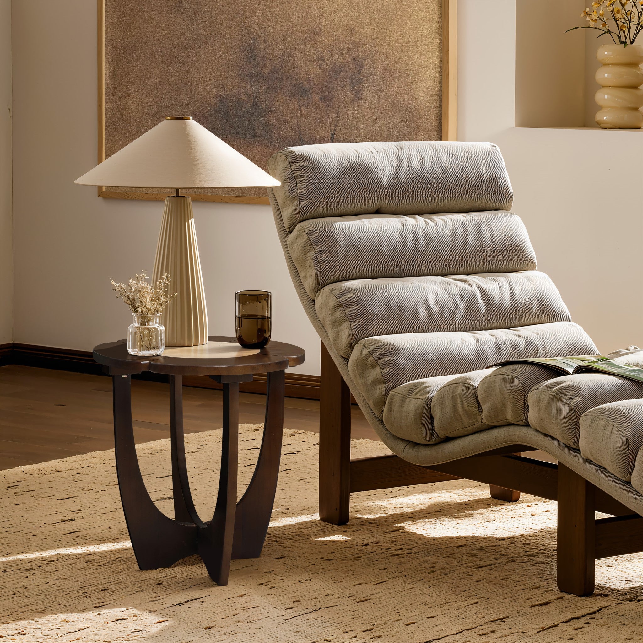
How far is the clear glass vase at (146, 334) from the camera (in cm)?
504.3
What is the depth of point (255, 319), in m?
5.173
